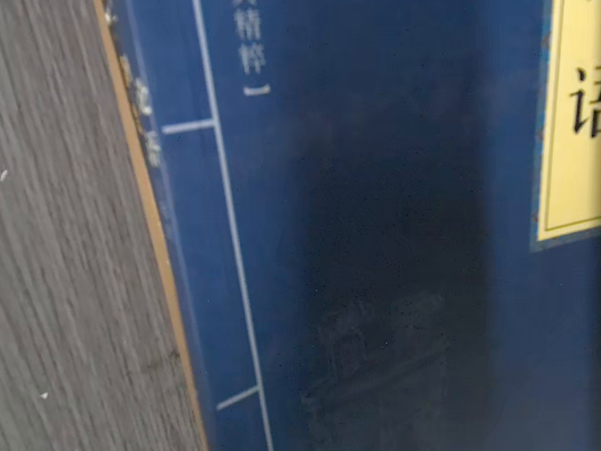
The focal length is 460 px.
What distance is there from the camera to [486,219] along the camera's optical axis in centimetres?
10.9

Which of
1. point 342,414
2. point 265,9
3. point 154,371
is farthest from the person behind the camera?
point 154,371

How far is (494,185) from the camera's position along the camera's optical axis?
0.107 meters

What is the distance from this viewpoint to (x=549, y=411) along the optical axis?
135 mm

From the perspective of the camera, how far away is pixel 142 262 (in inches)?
6.49

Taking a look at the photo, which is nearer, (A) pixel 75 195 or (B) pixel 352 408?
(B) pixel 352 408

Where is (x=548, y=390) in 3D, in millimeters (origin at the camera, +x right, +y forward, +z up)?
(73, 132, -45)

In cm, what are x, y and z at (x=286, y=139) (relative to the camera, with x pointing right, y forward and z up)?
(-0.2, 8.4, 1.5)

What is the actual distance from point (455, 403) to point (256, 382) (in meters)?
0.058

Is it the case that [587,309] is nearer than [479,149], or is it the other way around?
[479,149]

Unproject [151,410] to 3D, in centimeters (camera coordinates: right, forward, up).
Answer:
(-5.4, 17.3, -6.3)

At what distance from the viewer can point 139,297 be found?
0.166 metres

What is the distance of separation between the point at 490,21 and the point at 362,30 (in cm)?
3.1

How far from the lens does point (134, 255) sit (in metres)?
0.163

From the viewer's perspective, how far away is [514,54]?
100mm

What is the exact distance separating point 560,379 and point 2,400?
0.168 metres

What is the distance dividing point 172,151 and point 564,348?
12.0cm

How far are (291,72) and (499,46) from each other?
4.9 cm

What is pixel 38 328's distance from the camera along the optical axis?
15.0cm

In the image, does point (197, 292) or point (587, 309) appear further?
point (587, 309)

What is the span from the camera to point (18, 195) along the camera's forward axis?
0.143 meters

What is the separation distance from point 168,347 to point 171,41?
0.414 feet

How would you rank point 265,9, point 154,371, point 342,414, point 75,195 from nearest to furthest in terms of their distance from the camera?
point 265,9, point 342,414, point 75,195, point 154,371
